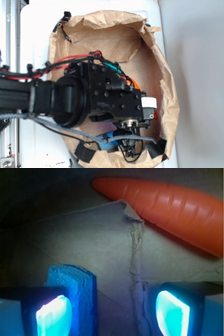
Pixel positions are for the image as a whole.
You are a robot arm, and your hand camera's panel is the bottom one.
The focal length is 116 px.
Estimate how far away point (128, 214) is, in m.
0.074
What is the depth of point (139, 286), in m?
0.081
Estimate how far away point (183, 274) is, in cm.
7.7
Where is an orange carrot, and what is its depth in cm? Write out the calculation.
Location: (168, 204)
Endpoints: (155, 223), (174, 185)
Size in the image = √((174 - 155)² + (223 - 185)²) = 42 px
Physical size ≈ 2.4 cm
Depth = focal length × physical size / size in the image = 116 × 2.4 / 42 = 6.6 cm
